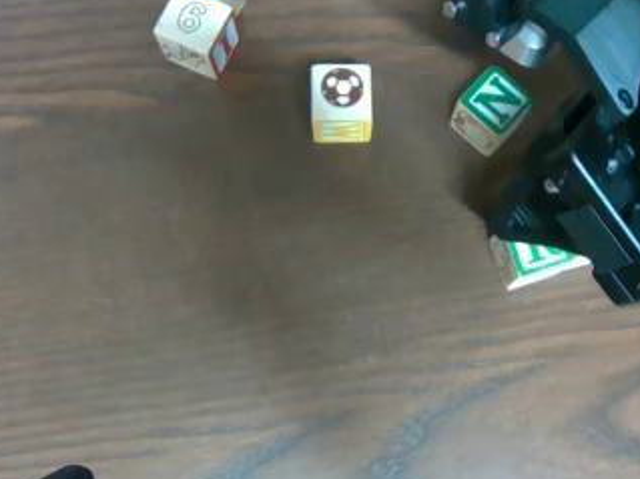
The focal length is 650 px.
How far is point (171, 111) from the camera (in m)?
0.345
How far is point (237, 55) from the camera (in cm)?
35.5
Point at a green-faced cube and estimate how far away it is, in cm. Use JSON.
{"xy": [530, 263], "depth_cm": 32.2}
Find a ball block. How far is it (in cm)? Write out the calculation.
Pixel: (195, 31)
Edges: (161, 15), (233, 50)
Span in the image = √((233 − 161)² + (50 − 15)²) = 80 px
Actual span ≈ 3.8 cm
Depth = focal length × actual span / span in the image = 650 × 3.8 / 80 = 30.9 cm
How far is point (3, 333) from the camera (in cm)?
31.6
